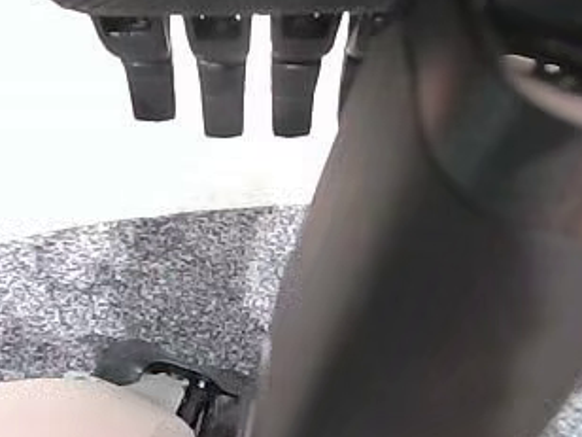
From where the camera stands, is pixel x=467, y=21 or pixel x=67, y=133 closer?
I'd say pixel x=467, y=21.
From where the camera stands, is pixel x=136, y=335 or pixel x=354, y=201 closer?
I'd say pixel x=354, y=201.
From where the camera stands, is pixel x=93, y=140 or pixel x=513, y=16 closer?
I'd say pixel x=513, y=16.
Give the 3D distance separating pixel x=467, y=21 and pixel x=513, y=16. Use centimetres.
I'd say 0.4 centimeters.
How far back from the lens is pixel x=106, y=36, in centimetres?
Its depth is about 14.0 centimeters.
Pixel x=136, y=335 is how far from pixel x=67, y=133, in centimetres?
The distance is about 18.4 centimeters.
